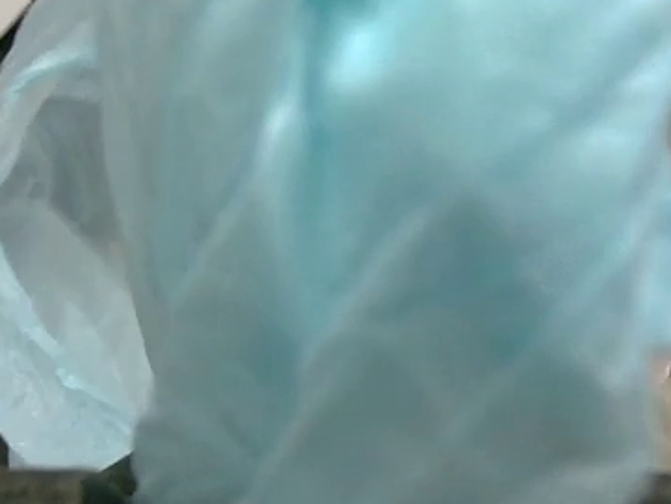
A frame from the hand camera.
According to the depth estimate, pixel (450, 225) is 59 mm from the camera.
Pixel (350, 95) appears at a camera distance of 61 mm.
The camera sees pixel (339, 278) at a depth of 61 mm.
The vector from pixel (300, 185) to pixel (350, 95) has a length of 8 mm.
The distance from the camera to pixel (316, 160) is 62 mm.
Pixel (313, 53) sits 63 mm from the camera.
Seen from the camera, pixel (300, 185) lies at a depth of 62 mm.
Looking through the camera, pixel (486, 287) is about 59 mm away.
